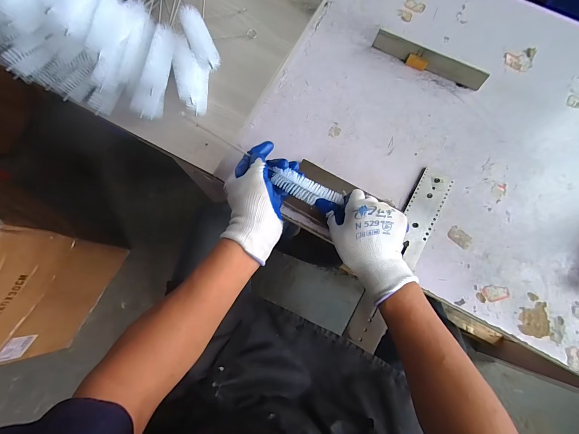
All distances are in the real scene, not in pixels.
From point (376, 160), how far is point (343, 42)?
9.36 inches

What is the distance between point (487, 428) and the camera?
27.2 centimetres

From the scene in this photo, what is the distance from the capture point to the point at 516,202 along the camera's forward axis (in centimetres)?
46.6

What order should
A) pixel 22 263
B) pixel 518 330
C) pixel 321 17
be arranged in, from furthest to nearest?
pixel 22 263, pixel 321 17, pixel 518 330

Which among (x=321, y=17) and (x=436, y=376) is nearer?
(x=436, y=376)

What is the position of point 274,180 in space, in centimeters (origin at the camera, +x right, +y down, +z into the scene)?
(-2.2, -5.2, 42.1)

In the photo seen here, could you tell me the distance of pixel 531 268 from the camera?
0.441 meters

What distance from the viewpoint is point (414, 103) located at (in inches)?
19.94

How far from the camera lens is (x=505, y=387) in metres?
1.033

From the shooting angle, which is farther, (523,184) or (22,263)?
(22,263)

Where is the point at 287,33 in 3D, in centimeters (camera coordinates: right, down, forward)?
(-0.3, -33.0, 52.1)

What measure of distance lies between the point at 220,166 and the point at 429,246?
1.140 ft

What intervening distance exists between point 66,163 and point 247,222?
1498 mm

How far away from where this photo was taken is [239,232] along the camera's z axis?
1.156ft

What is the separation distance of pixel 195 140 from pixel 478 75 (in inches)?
19.27

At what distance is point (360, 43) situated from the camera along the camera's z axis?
53.5 cm

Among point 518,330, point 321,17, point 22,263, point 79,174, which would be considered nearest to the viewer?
point 518,330

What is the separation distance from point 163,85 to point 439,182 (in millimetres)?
449

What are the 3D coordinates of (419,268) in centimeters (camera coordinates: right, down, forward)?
(19.8, 7.9, 44.2)

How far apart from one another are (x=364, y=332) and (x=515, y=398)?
1048 millimetres

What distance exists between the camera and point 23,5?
1.150ft

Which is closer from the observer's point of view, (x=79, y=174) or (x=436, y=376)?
(x=436, y=376)

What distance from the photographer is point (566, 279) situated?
43.7 centimetres
